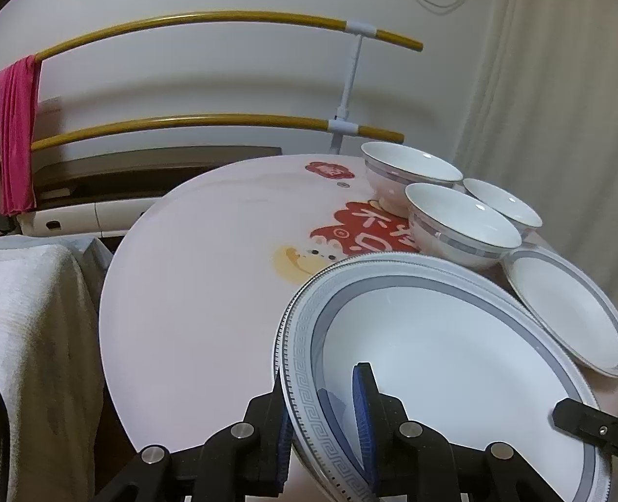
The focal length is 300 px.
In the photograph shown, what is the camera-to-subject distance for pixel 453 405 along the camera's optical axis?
0.13 m

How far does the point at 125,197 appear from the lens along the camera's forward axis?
1.23 metres

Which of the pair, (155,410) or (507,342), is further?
(507,342)

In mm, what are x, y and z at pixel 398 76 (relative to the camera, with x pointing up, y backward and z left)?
(959, -1396, -461)

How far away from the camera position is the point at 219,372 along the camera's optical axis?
15.4cm

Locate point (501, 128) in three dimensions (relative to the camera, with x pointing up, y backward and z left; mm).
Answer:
(617, -1148, -889)

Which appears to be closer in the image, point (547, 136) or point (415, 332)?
point (415, 332)

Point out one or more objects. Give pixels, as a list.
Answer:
- pink cloth (14, 134)
- curtain (590, 125)
- grey band (403, 281)

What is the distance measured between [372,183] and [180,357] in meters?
0.27

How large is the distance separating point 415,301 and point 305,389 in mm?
95

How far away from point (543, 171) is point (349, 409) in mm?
1304

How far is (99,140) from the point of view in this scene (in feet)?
4.37

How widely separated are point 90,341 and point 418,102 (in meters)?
1.80

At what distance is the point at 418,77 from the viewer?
1.40m

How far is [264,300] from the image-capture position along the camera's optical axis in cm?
20.8

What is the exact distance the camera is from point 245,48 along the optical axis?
1.22 meters

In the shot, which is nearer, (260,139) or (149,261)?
(149,261)

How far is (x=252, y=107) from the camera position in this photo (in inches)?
55.17
